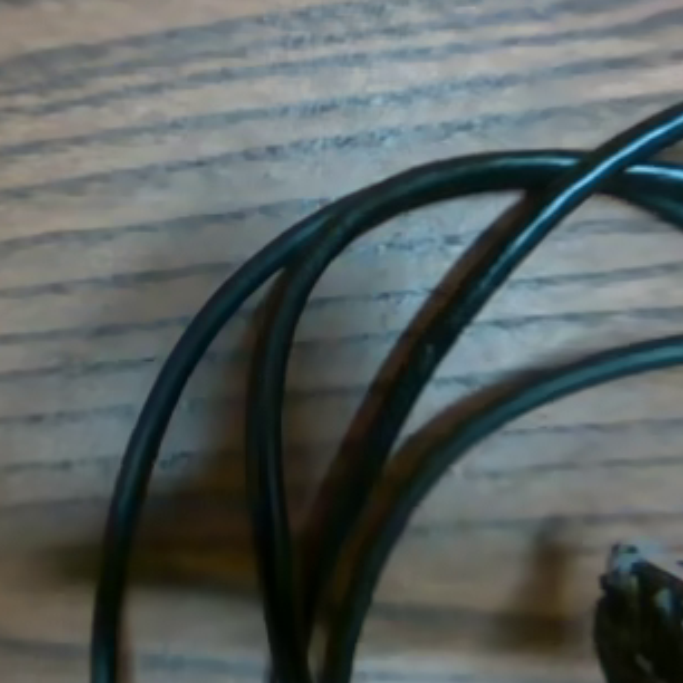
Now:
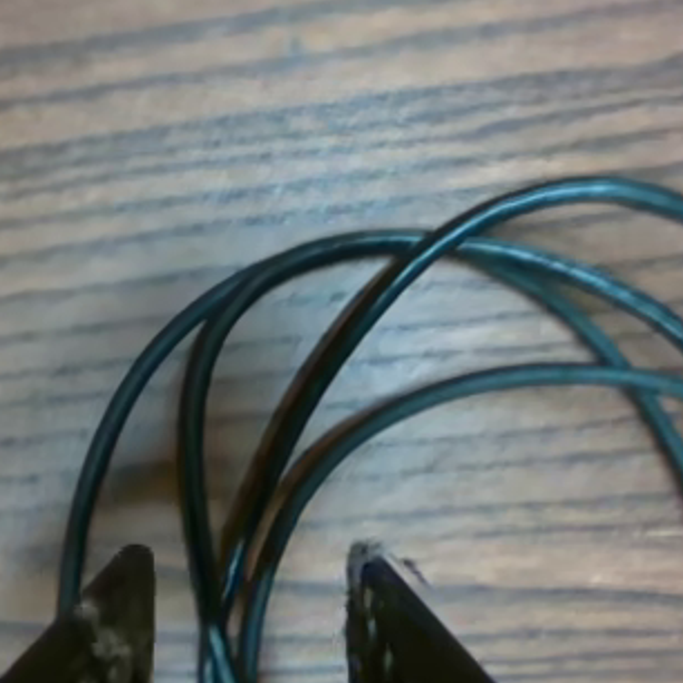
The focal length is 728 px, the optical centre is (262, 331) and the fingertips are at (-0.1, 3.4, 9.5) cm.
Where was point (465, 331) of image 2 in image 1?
[622, 286]
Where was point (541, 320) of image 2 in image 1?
out of view
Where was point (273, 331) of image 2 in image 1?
[369, 283]
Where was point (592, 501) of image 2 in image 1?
out of view
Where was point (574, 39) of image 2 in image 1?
out of view
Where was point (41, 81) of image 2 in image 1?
out of view
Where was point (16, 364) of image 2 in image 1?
[45, 323]
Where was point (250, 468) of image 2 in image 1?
[337, 457]
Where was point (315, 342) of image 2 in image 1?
[424, 298]
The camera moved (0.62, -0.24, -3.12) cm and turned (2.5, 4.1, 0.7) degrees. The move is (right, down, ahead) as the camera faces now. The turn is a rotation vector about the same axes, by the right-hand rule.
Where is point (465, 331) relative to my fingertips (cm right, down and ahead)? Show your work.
Match in image 1: (622, 286)
Lens distortion: small
With the camera's turn undone = (622, 286) rotated by (-2.5, -4.1, -0.7) degrees = (558, 315)
Shift in x = 558 - 465 = 93 px
Pixels from centre = 558 - 262 = 296 px
Depth = (focal length * move right - pixels from centre * move ahead) / shift = (728 * 0.62 - 296 * (-3.12)) / 93 = (451.36 - (-923.52)) / 93 = 1374.88 / 93 = 14.8 cm
Right of the camera = (x - centre x) * depth / focal length = (465 - 262) * 14.8 / 728 = 4.1 cm
Down from the camera = (y - centre y) * depth / focal length = (331 - 331) * 14.8 / 728 = 0.0 cm
From the fingertips = (right, down, depth) - fingertips = (4.1, 0.0, 14.8) - (-0.1, 3.4, 9.5) = (4.2, -3.4, 5.3) cm
Would the fingertips close on that exact spot? no
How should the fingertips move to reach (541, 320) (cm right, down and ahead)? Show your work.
Match in image 1: out of view, so can't triangulate
Estimated depth ~ 14.6 cm
Right of the camera = (x - centre x) * depth / focal length = (541 - 262) * 14.6 / 728 = 5.6 cm
Down from the camera = (y - centre y) * depth / focal length = (320 - 331) * 14.6 / 728 = -0.2 cm
From the fingertips = (right, down, depth) - fingertips = (5.6, -0.2, 14.6) - (-0.1, 3.4, 9.5) = (5.7, -3.6, 5.1) cm
Would the fingertips close on that exact spot? no
